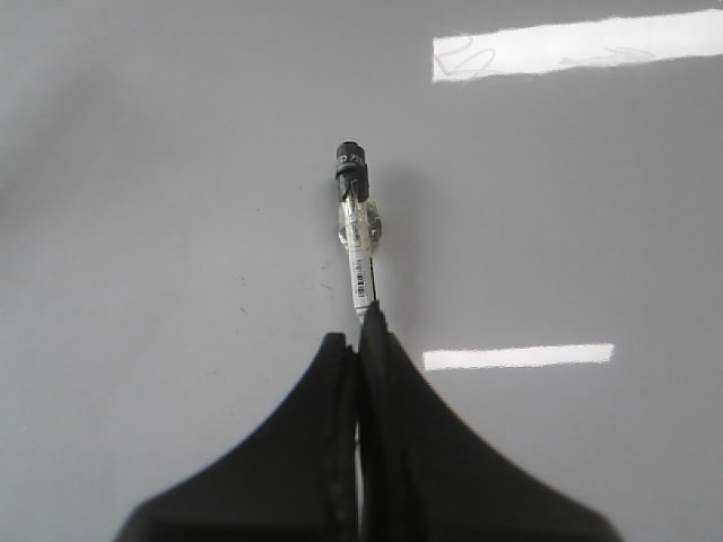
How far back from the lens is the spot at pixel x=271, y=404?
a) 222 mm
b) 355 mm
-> b
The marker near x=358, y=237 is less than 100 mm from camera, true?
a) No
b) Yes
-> a
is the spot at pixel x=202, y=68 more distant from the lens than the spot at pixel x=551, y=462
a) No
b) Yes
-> b
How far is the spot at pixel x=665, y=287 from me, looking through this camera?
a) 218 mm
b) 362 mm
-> b
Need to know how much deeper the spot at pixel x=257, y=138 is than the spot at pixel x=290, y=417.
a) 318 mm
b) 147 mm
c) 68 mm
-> a
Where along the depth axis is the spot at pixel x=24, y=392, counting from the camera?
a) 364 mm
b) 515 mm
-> a
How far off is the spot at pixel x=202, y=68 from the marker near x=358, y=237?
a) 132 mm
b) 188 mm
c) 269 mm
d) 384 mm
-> b
